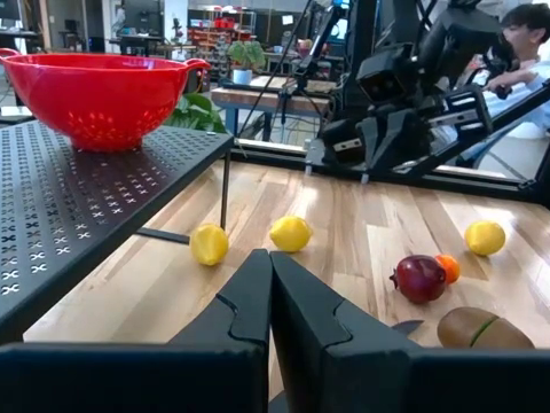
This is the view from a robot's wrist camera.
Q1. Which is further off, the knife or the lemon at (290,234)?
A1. the lemon

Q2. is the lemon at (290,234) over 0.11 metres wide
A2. no

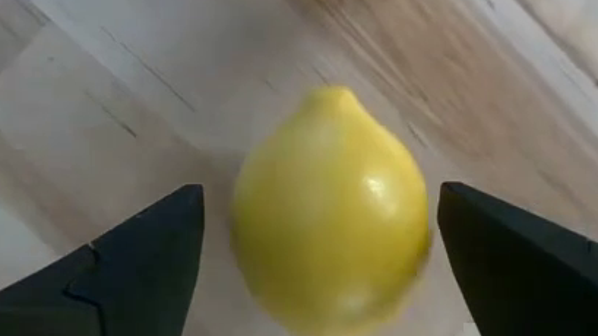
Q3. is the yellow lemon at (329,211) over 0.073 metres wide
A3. no

